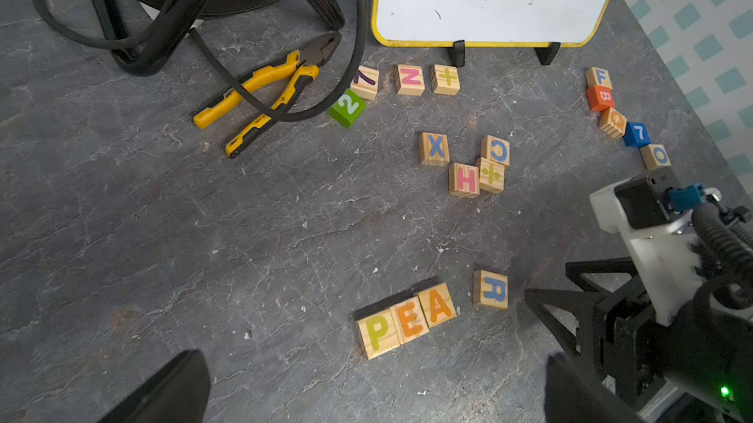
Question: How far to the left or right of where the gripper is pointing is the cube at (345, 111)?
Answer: My estimate is 0.027 m left.

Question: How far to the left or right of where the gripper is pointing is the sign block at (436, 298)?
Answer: My estimate is 0.057 m right.

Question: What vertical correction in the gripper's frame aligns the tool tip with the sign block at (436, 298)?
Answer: It's 0.145 m down.

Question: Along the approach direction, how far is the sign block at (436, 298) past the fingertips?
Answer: 0.171 m ahead.

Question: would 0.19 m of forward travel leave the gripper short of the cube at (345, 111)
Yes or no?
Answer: yes

